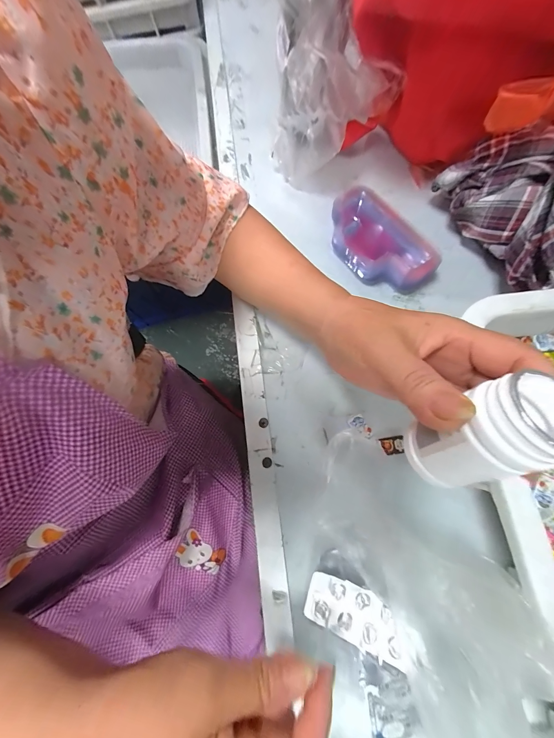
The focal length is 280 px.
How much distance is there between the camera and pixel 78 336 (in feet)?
0.555

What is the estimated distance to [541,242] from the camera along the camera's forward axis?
0.264m

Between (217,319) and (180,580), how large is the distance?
824mm

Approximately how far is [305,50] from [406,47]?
9.0 centimetres

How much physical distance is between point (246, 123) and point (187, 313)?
28.17 inches

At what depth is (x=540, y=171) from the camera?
0.266 m

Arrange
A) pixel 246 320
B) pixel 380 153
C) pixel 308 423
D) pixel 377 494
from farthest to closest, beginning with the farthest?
1. pixel 380 153
2. pixel 246 320
3. pixel 308 423
4. pixel 377 494

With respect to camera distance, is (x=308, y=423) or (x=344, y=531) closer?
(x=344, y=531)

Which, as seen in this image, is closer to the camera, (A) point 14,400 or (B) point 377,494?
(A) point 14,400

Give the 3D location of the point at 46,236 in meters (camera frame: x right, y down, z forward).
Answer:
(-0.112, -0.064, 0.134)

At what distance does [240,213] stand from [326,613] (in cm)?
35.9

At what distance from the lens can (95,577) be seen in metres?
0.265

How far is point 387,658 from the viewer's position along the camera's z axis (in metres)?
0.209

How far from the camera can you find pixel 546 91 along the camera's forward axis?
0.710ft

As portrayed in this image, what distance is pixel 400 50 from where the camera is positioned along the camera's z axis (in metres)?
0.251

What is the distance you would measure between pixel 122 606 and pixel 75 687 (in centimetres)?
13.9

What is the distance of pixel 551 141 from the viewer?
25.7 cm

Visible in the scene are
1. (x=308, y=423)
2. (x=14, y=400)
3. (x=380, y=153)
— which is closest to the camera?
(x=14, y=400)

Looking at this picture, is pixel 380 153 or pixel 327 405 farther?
pixel 380 153

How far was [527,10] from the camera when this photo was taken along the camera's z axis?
24.6 cm

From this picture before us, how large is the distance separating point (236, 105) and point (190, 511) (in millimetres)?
571

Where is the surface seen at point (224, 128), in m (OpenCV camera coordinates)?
(-0.078, -0.357, 0.410)

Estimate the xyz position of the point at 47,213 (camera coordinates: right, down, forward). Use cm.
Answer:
(-10.9, -7.4, 13.1)
